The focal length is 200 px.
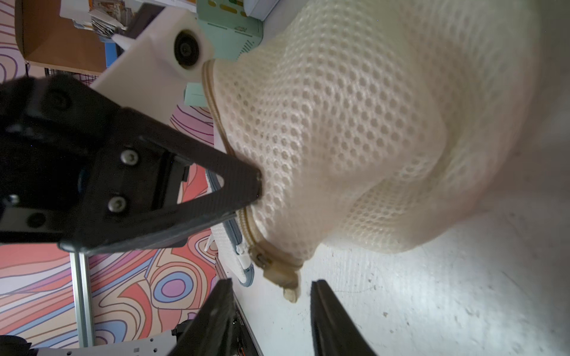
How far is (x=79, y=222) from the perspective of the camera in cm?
8.8

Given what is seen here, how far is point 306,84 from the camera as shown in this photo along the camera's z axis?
0.256ft

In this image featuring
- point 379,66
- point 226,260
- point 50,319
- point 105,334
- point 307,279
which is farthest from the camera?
point 105,334

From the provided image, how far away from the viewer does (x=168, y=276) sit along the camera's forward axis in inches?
25.96

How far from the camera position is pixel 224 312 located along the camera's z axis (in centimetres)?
7.8

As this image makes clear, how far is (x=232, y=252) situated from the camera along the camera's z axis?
216 millimetres

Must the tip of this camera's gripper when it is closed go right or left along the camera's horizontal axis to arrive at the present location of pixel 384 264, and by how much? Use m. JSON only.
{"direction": "right", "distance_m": 0.074}

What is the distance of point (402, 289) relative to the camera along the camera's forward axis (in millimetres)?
126

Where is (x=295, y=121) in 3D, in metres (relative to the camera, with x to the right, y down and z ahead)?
(0.008, -0.021, 0.081)

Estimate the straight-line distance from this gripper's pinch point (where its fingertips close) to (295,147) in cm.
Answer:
6.4

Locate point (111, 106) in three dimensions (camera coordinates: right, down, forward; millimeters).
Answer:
(-85, -35, 104)

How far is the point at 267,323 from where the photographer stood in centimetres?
32.0

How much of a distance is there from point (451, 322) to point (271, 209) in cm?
11.2

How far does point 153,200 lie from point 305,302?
0.194m

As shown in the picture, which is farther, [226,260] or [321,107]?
[226,260]

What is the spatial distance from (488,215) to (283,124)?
10.0 cm

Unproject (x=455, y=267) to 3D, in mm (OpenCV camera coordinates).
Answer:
(92, 43, 102)

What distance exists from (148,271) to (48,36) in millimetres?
585

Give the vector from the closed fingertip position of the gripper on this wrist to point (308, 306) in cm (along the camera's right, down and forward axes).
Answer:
(3.6, 8.2, 12.4)

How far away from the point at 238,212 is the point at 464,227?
0.111m

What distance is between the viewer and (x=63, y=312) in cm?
54.8

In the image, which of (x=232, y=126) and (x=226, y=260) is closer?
(x=232, y=126)

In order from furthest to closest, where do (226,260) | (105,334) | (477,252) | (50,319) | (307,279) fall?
(105,334) > (50,319) > (226,260) > (307,279) > (477,252)

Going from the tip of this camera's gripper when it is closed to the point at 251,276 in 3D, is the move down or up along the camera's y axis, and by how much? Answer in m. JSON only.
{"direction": "down", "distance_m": 0.060}

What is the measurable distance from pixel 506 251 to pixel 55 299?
0.876 meters

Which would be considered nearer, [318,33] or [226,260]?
[318,33]

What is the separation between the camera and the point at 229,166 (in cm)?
9.2
